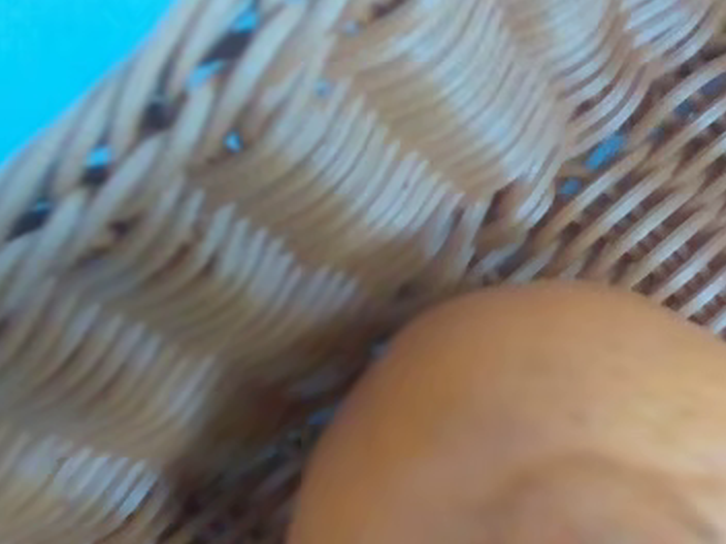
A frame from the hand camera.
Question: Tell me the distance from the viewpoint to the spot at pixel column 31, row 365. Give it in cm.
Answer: Estimated at 16.4 cm.

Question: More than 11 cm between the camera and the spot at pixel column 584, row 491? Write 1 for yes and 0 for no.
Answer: 1

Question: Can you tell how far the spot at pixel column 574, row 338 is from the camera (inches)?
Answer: 6.4 in or so.

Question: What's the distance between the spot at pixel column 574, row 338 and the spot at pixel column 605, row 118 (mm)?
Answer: ~66 mm

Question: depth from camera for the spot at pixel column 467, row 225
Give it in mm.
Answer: About 208 mm from the camera.

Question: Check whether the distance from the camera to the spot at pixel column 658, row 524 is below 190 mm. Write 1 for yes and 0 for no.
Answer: 1

